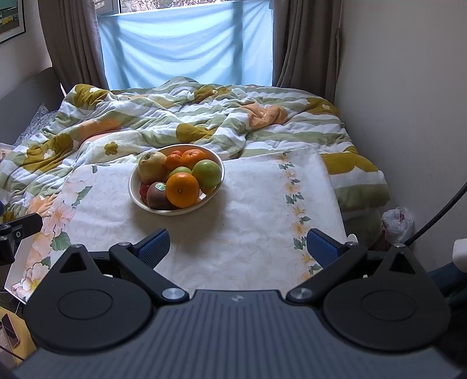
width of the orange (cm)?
~5.9 cm.
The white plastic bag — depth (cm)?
~64.5 cm.
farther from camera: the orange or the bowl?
The bowl.
